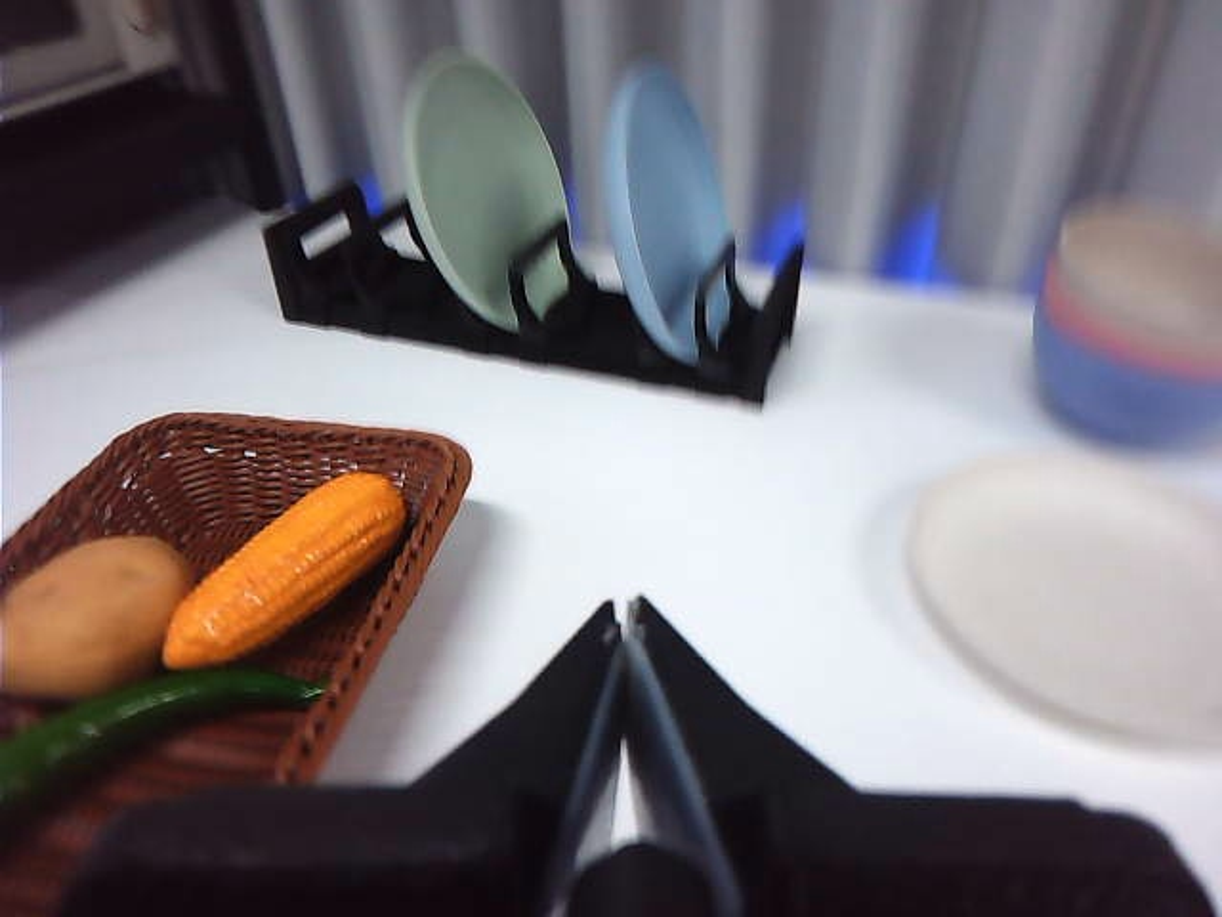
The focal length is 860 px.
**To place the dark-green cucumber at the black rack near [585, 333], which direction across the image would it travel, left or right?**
right

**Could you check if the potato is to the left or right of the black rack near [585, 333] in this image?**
left

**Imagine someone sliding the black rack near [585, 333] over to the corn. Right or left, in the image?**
left

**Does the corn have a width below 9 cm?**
yes

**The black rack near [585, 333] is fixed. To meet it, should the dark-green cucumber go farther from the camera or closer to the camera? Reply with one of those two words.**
farther

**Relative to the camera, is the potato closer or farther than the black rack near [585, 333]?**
closer

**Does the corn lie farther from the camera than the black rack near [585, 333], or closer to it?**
closer

